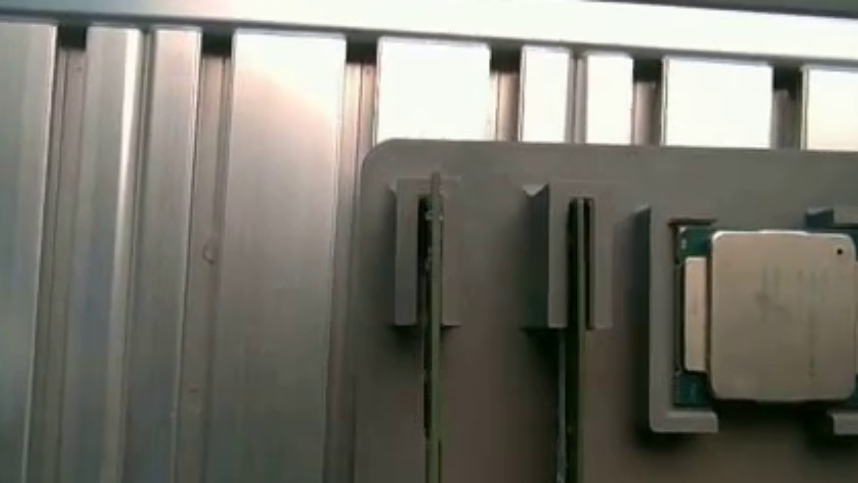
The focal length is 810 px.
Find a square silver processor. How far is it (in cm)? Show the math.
Location: (785, 287)
Opposite edges: (783, 232), (783, 402)
Size in pixels = 402 - 232 = 170 px
Physical size ≈ 4.2 cm
Depth = focal length * physical size / size in pixels = 810 * 4.2 / 170 = 20.0 cm
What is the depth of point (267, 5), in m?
0.22
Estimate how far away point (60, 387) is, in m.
0.22
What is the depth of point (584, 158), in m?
0.22
